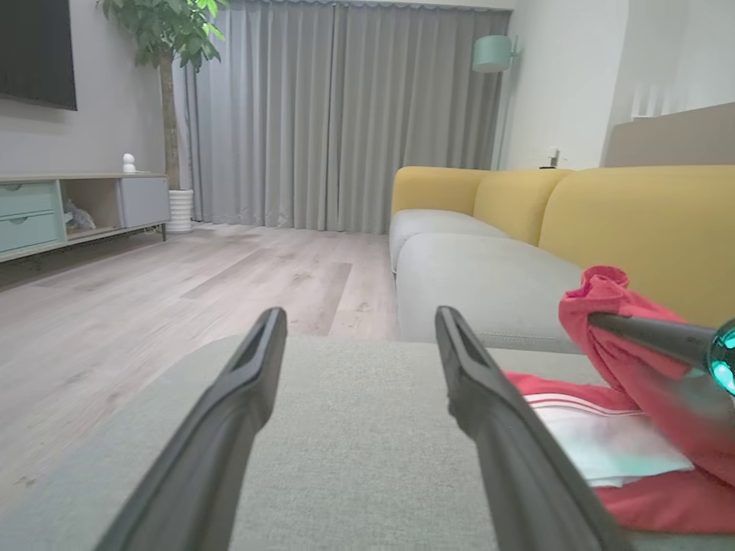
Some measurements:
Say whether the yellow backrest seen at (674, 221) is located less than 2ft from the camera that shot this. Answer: No.
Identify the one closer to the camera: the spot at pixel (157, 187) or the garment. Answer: The garment.
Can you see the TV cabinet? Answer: Yes.
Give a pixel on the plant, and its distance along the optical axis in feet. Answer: (164, 47), 9ft
